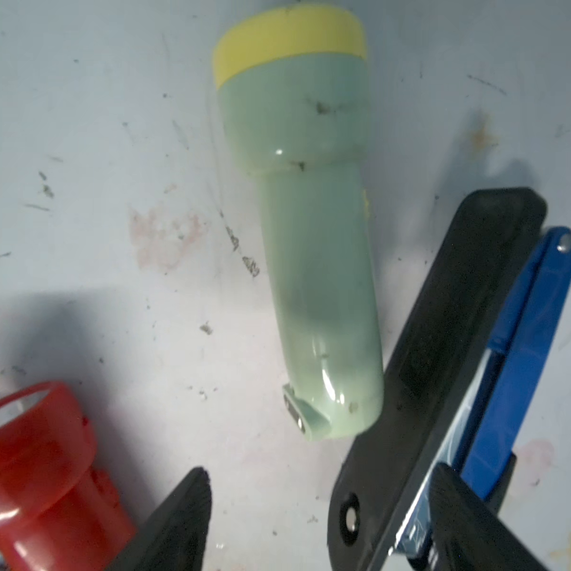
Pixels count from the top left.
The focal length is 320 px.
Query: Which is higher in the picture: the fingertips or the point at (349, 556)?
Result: In the picture, the fingertips appear higher than the point at (349, 556).
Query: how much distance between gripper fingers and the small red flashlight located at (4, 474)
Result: Estimated at 0.102 meters.
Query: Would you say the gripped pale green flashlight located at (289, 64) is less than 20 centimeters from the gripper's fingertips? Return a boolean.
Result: True
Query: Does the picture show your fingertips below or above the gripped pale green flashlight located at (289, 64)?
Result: The fingertips appear below the gripped pale green flashlight located at (289, 64) in the picture.
